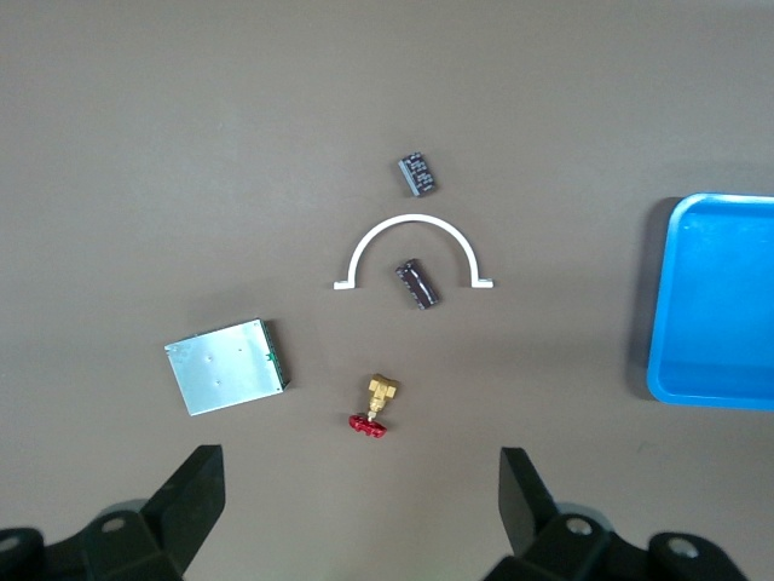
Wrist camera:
<question>Need to align with the white curved bracket at (477, 283): what's my horizontal and vertical correction?
[A] left by 0.117 m; up by 0.040 m [B] left by 0.117 m; down by 0.040 m [C] right by 0.117 m; down by 0.040 m [D] right by 0.117 m; up by 0.040 m</question>
<answer>[D]</answer>
<question>how far is the white curved bracket at (477, 283) in front of gripper along the direction its pointing
[A] 0.424 m [B] 0.097 m [C] 0.886 m [D] 0.203 m</question>
<answer>[A]</answer>
